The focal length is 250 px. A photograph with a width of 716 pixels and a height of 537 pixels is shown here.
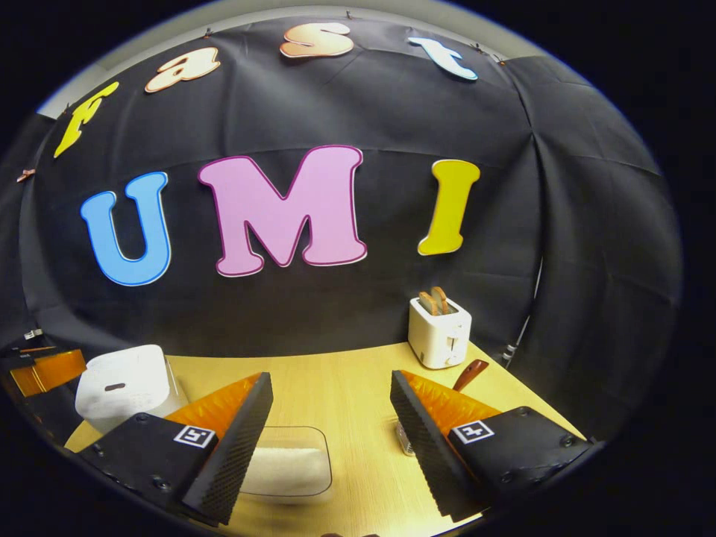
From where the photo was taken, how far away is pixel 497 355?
2.494 feet

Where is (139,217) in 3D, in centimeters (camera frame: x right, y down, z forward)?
(-48.4, -14.1, 35.9)

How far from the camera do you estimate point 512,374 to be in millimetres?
703

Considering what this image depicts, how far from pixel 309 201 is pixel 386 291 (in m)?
0.334

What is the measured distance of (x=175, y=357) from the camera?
56.3 cm

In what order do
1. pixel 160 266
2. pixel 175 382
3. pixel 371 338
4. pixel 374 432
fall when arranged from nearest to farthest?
pixel 175 382
pixel 374 432
pixel 160 266
pixel 371 338

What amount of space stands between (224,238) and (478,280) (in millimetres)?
726

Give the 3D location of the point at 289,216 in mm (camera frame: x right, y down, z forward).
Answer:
(-142, -125, 475)

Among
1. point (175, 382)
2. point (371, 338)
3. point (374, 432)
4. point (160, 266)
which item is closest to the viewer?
point (175, 382)

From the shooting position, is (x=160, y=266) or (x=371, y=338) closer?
(x=160, y=266)

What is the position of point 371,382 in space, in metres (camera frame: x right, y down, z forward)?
(0.045, 0.326, 0.542)

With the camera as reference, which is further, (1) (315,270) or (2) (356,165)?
(1) (315,270)

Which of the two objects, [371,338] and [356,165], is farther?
[371,338]

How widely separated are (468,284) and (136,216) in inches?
37.00

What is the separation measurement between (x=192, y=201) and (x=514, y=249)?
908mm

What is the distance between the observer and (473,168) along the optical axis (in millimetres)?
566

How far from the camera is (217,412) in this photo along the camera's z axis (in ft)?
0.253

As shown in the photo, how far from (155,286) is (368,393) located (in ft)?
2.020

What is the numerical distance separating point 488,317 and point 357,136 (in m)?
0.734

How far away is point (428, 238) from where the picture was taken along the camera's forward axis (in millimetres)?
618

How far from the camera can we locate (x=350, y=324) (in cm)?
64.9

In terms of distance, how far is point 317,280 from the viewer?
0.563 m

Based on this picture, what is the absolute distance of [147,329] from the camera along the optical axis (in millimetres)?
481
